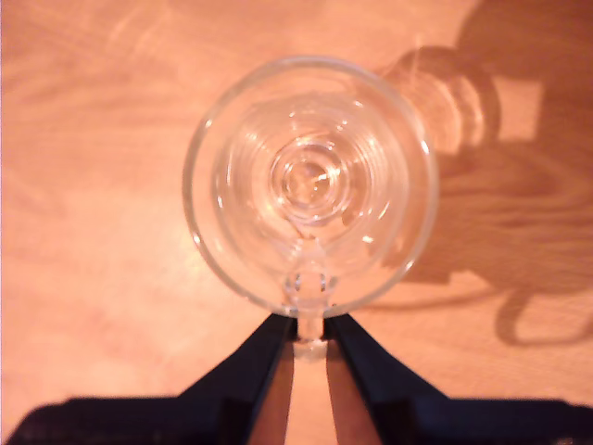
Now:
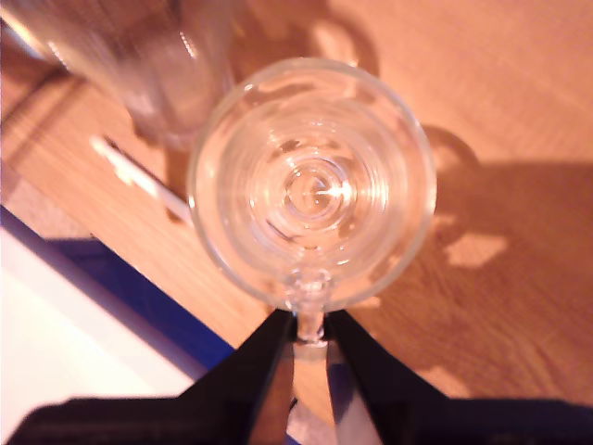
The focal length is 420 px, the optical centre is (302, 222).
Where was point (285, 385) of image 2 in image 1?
on the gripper
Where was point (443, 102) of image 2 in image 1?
[135, 288]
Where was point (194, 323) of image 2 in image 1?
out of view
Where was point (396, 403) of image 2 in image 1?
on the gripper
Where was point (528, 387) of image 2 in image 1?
out of view
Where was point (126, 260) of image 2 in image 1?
out of view
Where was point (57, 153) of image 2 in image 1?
out of view
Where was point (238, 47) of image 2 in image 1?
out of view
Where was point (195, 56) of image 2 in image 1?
out of view
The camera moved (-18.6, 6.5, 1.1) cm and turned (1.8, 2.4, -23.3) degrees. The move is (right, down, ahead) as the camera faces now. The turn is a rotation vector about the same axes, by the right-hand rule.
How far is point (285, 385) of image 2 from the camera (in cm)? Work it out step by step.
In image 1: it moves with the camera, so can't triangulate
Estimated depth ≈ 10.6 cm
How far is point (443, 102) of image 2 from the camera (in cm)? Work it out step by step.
In image 1: (135, 288)
Lens distortion: small
Corrected for the turn = (135, 288) rotated by (-1.8, -2.4, 23.3) degrees = (99, 226)
Shift in x = 99 - 443 = -344 px
Pixels from centre = 99 - 302 = -203 px
Depth = (focal length * move right - pixels from centre * move ahead) / shift = (420 * (-18.6) - (-203) * 1.1) / (-344) = (-7812 - (-223.3)) / (-344) = -7588.7 / (-344) = 22.1 cm
